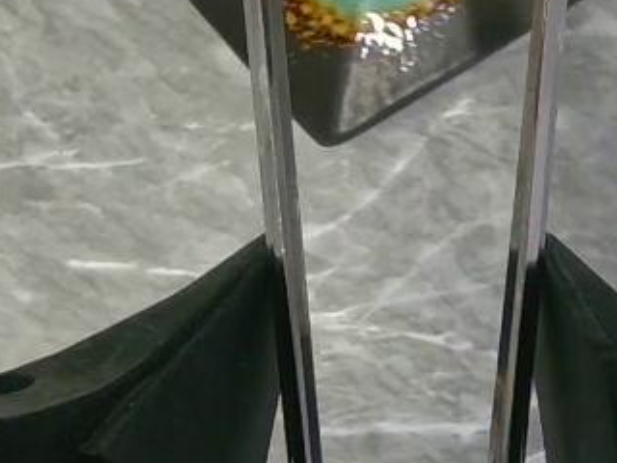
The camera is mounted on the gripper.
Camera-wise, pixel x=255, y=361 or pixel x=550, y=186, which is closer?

pixel x=255, y=361

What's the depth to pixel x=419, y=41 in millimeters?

201

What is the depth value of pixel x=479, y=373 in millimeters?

308

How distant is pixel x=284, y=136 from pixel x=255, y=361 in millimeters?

139

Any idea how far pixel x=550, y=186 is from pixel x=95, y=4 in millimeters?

151

